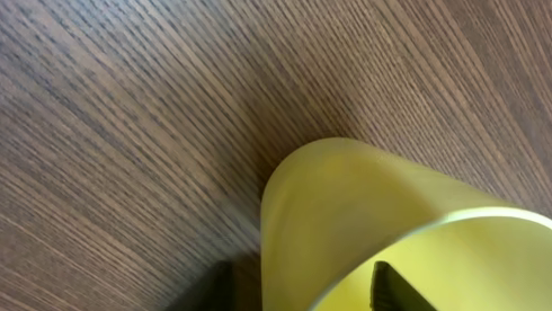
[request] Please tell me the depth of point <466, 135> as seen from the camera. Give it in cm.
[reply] 15.6 cm
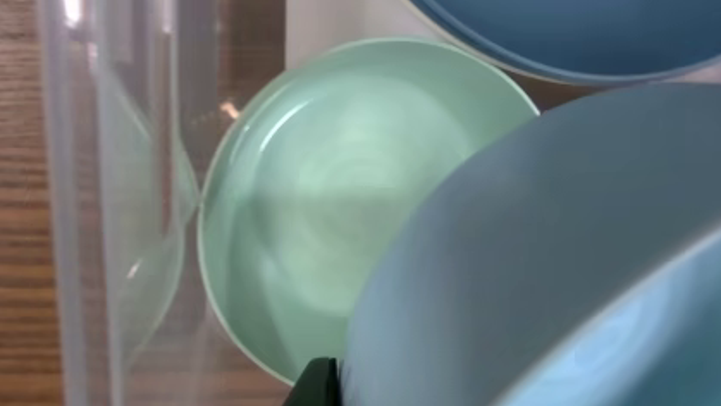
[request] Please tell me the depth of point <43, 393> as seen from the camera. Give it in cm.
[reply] 22.7 cm
